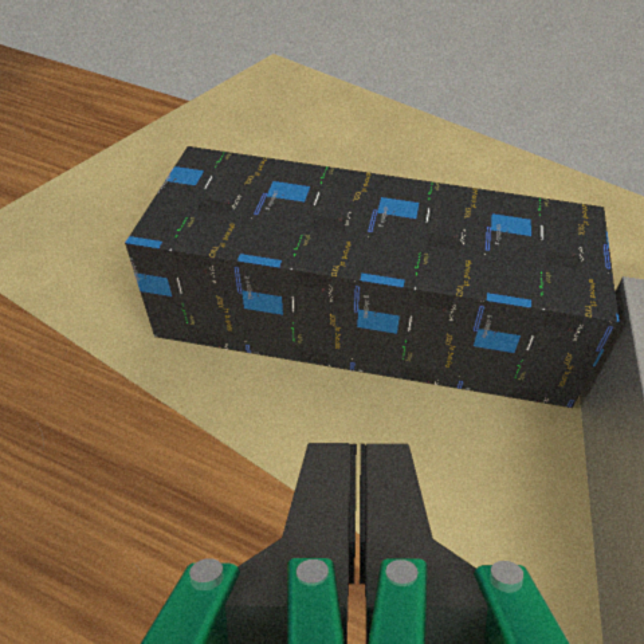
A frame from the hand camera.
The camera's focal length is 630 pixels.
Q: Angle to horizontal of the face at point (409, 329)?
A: 90 degrees
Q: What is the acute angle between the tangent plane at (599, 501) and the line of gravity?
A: 0 degrees
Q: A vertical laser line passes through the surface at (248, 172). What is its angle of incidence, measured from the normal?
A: 0 degrees
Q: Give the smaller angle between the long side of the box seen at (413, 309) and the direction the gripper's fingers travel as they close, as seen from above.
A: 10 degrees
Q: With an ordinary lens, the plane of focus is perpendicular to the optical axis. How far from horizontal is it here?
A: 41 degrees
